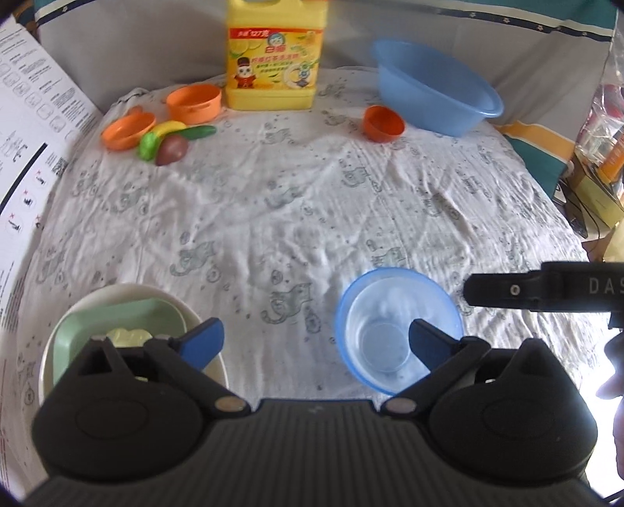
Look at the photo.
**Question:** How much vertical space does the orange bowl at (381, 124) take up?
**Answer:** 3.9 cm

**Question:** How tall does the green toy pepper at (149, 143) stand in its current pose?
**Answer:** 3.1 cm

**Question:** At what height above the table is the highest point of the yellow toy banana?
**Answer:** 2.3 cm

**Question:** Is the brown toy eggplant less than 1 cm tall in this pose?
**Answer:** no

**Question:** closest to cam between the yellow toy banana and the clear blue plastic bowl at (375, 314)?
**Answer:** the clear blue plastic bowl

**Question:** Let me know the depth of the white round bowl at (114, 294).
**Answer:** 21.1 cm

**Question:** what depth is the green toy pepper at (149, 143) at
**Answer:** 32.5 cm

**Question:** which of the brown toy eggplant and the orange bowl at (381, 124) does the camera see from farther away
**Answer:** the orange bowl

